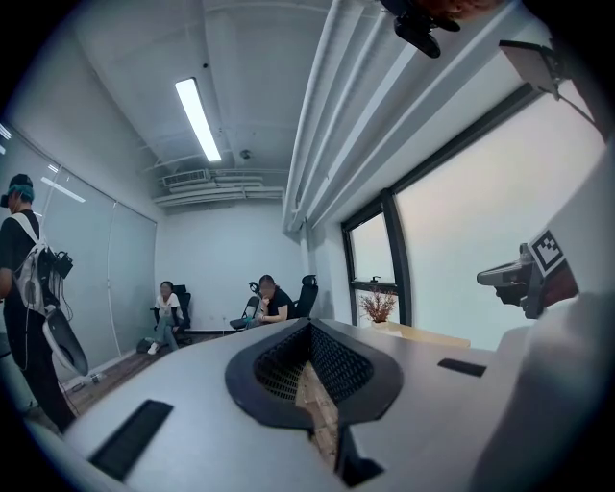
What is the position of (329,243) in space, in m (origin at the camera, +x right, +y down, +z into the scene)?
(0.298, -0.067, 1.978)

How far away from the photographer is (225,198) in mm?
2525

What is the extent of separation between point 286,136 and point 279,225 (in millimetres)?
1665

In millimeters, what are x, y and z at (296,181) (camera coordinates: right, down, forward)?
(-102, -628, 1276)

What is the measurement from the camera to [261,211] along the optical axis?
293.3cm

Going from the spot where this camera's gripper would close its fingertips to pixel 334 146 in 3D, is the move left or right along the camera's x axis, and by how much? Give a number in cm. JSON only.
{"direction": "right", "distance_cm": 18.3}

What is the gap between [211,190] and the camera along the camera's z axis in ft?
7.52

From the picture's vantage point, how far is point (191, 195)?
2.22 meters

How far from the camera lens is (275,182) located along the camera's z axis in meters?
2.80

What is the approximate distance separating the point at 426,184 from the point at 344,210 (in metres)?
0.88

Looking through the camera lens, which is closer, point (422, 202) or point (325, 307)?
point (422, 202)

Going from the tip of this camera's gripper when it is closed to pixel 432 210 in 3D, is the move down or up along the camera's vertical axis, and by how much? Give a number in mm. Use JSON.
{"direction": "up", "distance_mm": 324}

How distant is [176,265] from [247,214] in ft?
5.91

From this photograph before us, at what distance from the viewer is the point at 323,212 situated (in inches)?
82.64

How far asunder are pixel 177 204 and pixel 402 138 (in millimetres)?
3528

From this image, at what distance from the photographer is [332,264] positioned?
6.381 feet

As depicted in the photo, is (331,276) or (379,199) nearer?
(379,199)

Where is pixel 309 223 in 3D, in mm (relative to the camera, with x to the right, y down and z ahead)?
(44, -455, 2597)

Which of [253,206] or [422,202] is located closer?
[422,202]

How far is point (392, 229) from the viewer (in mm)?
1135

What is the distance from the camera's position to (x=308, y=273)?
2.44m

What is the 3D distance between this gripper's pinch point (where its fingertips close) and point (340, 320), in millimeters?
2039

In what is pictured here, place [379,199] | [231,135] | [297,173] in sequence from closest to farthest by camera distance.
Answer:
[297,173]
[379,199]
[231,135]

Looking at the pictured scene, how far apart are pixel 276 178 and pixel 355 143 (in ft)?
7.31

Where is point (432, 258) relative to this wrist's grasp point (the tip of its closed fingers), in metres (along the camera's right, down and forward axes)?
(0.912, 0.024, 0.760)

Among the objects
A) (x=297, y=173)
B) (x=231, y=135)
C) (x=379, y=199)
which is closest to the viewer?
(x=297, y=173)

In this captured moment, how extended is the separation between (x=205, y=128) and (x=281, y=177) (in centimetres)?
177.8
